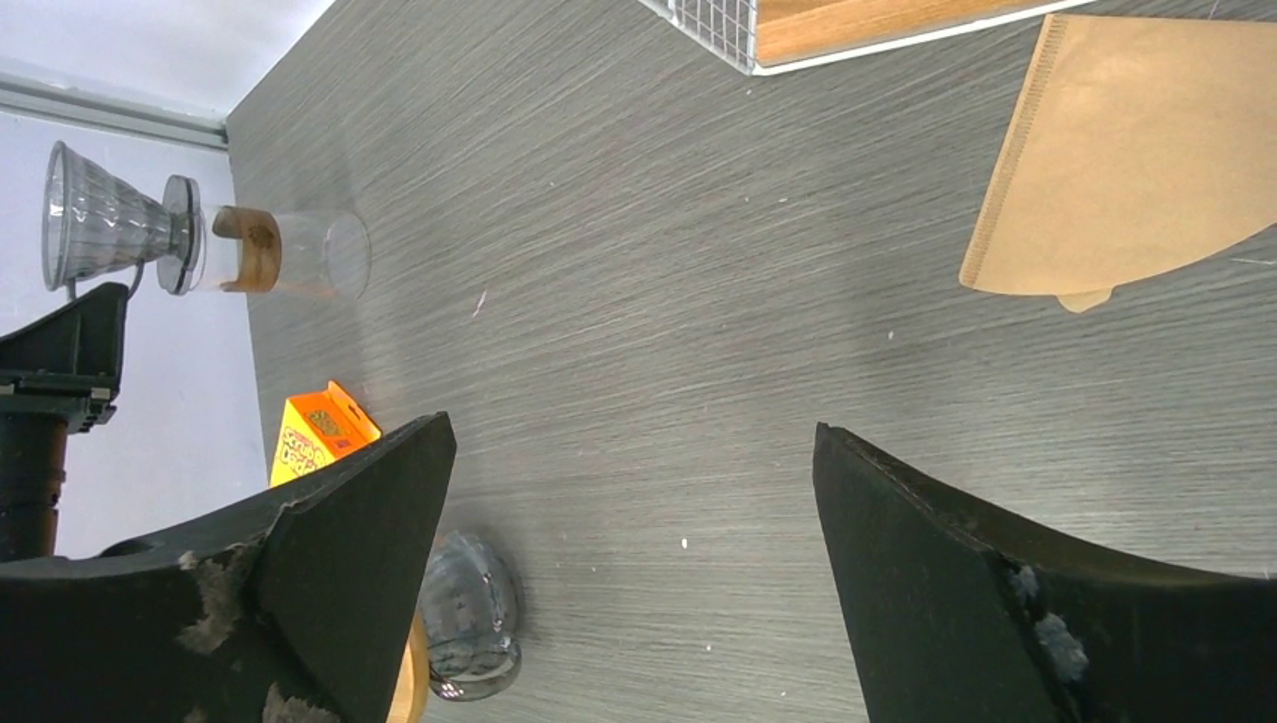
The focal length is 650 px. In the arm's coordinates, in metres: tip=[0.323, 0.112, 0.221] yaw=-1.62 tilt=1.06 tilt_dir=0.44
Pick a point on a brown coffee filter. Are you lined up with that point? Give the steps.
Brown coffee filter: at (1133, 187)
Going straight down, the gripper lands at: (912, 398)
Gap right in the image ≈ 0.084 m
Gap up in the image ≈ 0.086 m
Image right, in the arm's axes = (cos(yaw), sin(yaw)) = (cos(-1.62), sin(-1.62)) = (-0.049, -0.999)
Image up, in the arm's axes = (-sin(yaw), cos(yaw)) = (0.999, -0.049)
Move = gap right · image right + gap up · image up = 0.084 · (-0.049, -0.999) + 0.086 · (0.999, -0.049) = (0.082, -0.088) m
Goal = tip + move = (0.323, 0.112) + (0.082, -0.088) = (0.405, 0.024) m
Length of the move = √(0.082² + (-0.088)²) = 0.120 m
Lined up (within 0.02 m)? 0.120 ≥ 0.02, so no
